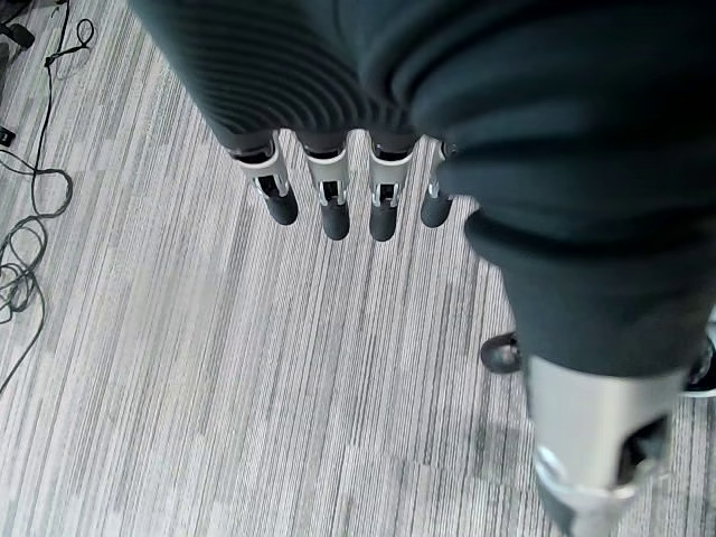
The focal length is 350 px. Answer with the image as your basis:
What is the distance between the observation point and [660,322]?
74mm

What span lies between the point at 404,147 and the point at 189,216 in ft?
2.190

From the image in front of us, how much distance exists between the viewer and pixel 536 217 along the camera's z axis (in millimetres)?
68

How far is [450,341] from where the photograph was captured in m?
0.492

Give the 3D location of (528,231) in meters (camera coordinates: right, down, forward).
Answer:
(0.033, -0.012, 0.072)

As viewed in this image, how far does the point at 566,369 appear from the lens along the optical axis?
0.088 meters

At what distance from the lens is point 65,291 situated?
717 mm

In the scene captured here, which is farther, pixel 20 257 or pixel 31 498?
pixel 20 257

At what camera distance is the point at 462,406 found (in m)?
0.474

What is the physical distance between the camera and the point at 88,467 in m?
0.626

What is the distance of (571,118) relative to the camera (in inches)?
2.02

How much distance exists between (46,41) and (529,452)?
141.2 centimetres

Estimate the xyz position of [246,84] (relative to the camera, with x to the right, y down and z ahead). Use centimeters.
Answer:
(-2.5, -4.3, 7.3)

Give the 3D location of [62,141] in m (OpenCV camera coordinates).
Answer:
(-0.702, -0.341, 0.801)

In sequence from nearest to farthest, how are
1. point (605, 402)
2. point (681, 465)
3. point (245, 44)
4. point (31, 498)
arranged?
1. point (245, 44)
2. point (605, 402)
3. point (681, 465)
4. point (31, 498)

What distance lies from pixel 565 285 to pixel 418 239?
46.3 cm

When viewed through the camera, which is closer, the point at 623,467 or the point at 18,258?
the point at 623,467

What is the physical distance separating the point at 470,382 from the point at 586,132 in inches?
17.99

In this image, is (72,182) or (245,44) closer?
(245,44)

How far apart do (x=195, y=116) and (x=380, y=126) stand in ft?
2.514

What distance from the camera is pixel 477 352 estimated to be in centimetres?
47.9

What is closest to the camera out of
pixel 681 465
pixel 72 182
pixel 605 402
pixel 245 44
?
pixel 245 44

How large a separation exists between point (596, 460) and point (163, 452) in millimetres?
672
